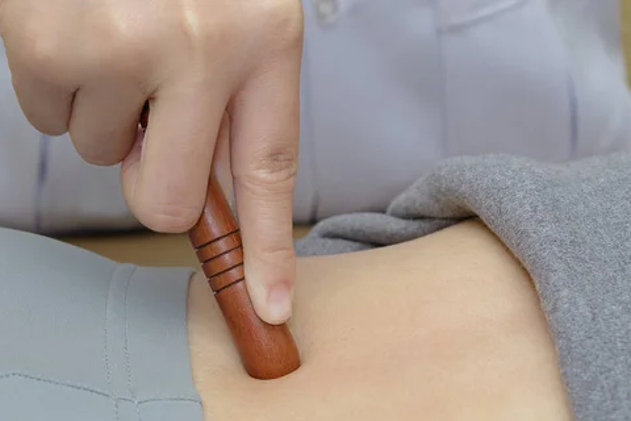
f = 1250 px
Question: Looking at this photo, what's the depth of the wooden massage stick at (234,291)?
A. 252 mm B. 107 mm C. 387 mm D. 165 mm
Answer: C

